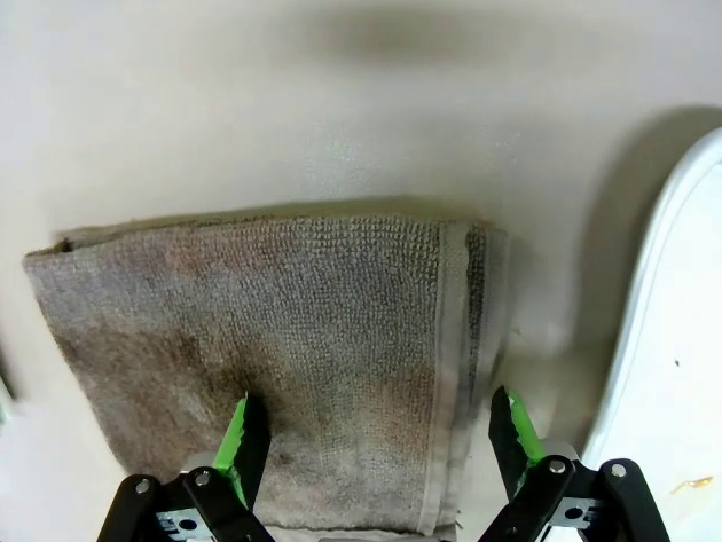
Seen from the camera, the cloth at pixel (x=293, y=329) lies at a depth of 0.128 meters.
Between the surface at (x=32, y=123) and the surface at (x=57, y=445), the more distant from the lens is the surface at (x=57, y=445).
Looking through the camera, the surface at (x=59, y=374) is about 0.163 meters away.
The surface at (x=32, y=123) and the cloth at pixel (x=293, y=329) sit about 0.128 meters from each other.
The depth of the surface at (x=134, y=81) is 0.110 meters.
